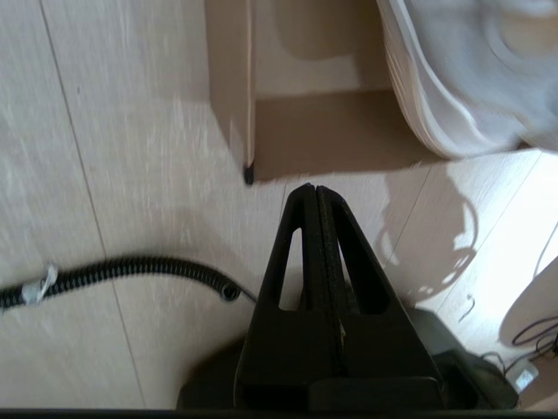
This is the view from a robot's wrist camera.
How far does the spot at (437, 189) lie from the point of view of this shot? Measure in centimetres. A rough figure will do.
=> 51 cm
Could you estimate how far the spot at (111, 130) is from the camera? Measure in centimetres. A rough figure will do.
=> 34 cm
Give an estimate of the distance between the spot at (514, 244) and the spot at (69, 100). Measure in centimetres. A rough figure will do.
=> 72 cm
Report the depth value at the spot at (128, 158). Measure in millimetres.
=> 364 mm
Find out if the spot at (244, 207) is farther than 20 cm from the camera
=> yes
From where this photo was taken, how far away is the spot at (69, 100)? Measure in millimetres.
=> 319 mm
